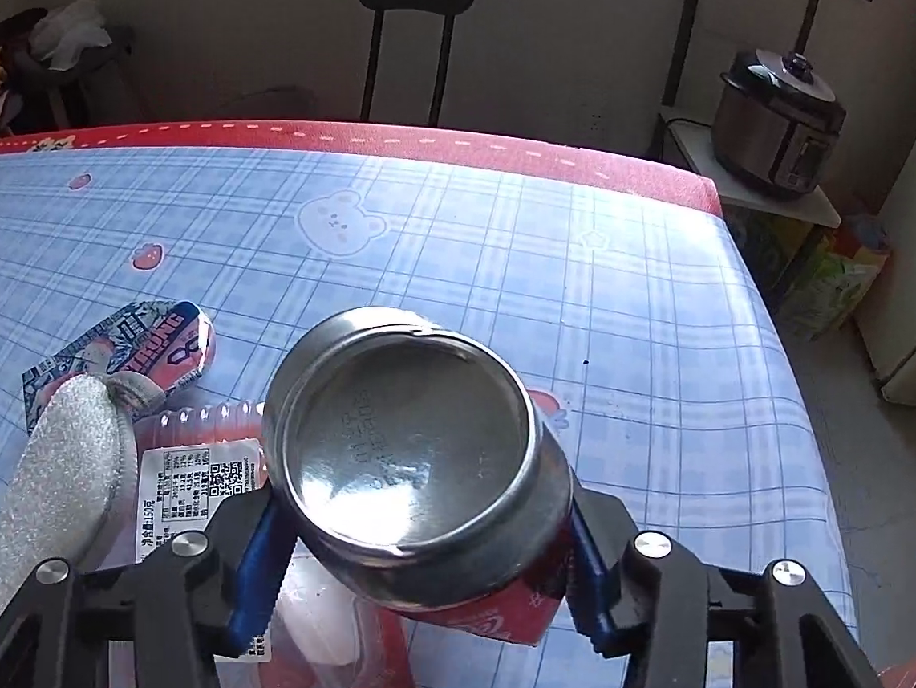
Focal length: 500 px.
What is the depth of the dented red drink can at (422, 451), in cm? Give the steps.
Real size ~ 5.2 cm
Endpoints: (295, 527), (526, 390)
Size in the image = sqrt((526 - 295)**2 + (527 - 390)**2) = 269 px
Distance = focal length * real size / size in the image = 500 * 5.2 / 269 = 9.7 cm
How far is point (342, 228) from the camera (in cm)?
31.0
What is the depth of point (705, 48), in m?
0.911
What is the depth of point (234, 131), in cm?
40.5
